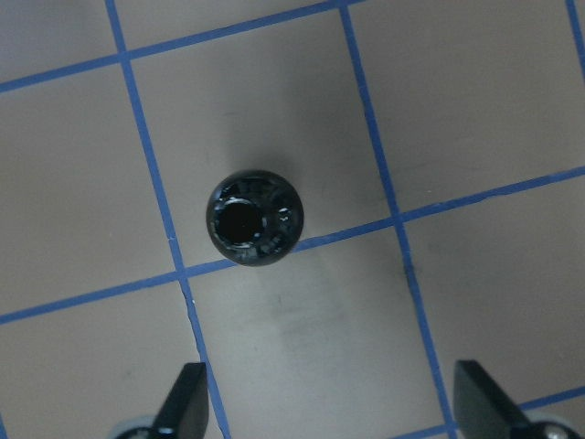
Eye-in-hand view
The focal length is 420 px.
[request] Compared to 7.6 inches, is the bottle wider?
[reply] No
[request] Let me know the depth of the bottle. Measure in inches.
[reply] 13.2 inches
